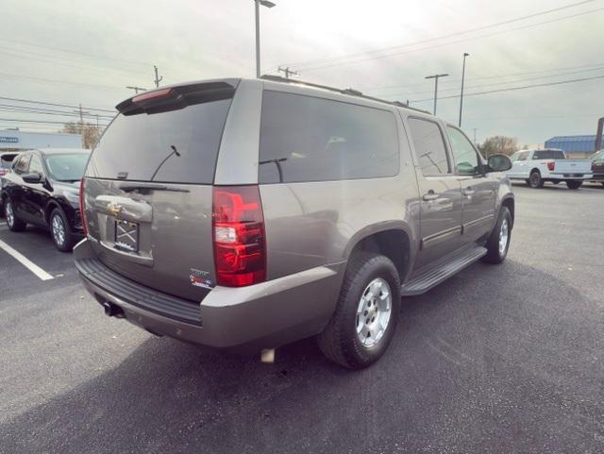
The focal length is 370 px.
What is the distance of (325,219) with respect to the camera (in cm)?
221

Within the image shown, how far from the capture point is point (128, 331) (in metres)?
3.32

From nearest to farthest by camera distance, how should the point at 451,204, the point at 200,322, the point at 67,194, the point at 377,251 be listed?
the point at 200,322 < the point at 377,251 < the point at 451,204 < the point at 67,194

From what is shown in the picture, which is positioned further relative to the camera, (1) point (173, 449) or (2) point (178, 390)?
(2) point (178, 390)

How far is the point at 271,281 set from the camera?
198cm

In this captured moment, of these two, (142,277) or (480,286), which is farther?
(480,286)

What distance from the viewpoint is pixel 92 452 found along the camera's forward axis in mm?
1961

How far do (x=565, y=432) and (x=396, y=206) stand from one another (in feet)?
5.49

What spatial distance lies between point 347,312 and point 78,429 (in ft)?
5.62

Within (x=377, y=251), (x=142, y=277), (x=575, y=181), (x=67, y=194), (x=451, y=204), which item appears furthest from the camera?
(x=575, y=181)

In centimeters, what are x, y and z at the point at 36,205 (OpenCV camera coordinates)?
(-462, -38, 649)

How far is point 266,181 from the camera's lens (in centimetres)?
196

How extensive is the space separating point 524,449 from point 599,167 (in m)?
19.5

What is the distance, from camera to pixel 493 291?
4.24 m

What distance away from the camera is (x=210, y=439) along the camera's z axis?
80.7 inches

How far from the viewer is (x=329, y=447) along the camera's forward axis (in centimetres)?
199

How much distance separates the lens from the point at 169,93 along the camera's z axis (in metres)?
2.30

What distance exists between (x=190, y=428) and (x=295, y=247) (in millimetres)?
1199

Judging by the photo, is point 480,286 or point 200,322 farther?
point 480,286

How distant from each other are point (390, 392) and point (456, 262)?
6.46 ft

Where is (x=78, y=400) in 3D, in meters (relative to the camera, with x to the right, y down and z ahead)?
(-1.43, 1.11, 2.39)

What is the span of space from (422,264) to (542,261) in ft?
10.1

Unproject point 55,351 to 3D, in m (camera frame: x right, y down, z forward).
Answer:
(-1.98, 1.00, 3.00)
